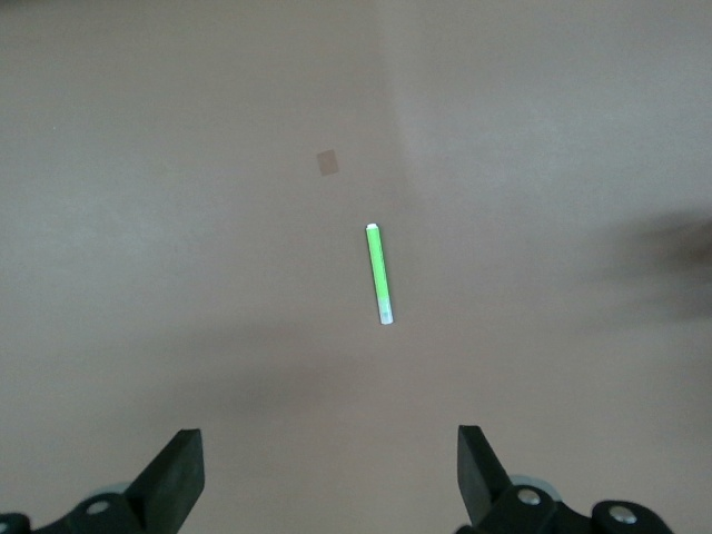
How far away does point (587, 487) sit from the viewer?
0.581 meters

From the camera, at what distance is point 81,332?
598 millimetres

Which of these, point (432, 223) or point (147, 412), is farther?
point (147, 412)

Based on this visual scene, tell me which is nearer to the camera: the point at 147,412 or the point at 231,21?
the point at 231,21

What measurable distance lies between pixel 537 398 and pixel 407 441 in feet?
0.604

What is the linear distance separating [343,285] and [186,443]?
43.9 centimetres

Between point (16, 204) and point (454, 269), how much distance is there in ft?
1.976

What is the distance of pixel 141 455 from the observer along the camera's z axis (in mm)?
609

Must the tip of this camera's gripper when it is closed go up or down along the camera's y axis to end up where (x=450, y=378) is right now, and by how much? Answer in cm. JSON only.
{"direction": "down", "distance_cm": 8.1}

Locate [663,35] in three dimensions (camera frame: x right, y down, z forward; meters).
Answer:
(0.374, -0.291, 0.527)

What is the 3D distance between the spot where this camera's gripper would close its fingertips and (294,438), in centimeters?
47.0

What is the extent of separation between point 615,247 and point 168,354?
61.4 cm

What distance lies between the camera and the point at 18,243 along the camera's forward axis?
591mm

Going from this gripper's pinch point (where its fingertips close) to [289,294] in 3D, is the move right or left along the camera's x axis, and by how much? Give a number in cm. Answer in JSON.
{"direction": "left", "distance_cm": 8.3}

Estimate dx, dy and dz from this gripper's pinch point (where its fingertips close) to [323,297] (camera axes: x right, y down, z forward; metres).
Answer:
(-0.038, -0.028, 0.413)

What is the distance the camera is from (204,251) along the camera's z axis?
0.579 metres

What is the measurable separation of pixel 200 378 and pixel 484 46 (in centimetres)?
57.6

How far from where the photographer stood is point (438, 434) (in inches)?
23.04

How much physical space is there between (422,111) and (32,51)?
0.519 m

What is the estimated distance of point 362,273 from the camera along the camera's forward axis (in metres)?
0.571

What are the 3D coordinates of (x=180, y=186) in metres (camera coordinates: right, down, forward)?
(-0.238, -0.114, 0.573)

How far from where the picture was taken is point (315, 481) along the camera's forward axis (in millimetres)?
600

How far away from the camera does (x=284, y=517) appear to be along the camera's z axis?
0.607 m

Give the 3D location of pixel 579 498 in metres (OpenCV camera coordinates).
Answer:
(0.300, 0.310, 0.583)

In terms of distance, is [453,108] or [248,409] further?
[248,409]
